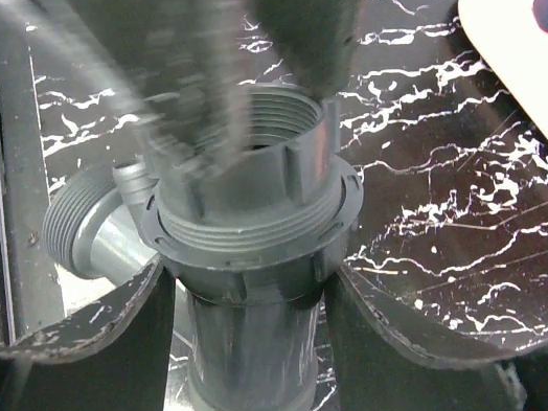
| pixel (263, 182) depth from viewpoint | 10 centimeters |
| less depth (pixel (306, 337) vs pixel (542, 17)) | Pixel (306, 337) |
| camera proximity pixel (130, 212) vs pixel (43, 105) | Pixel (130, 212) |
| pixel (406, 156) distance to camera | 37 centimeters |
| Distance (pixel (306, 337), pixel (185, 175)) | 7 centimeters |
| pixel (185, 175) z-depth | 10 centimeters |
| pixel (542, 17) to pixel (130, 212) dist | 45 centimeters |
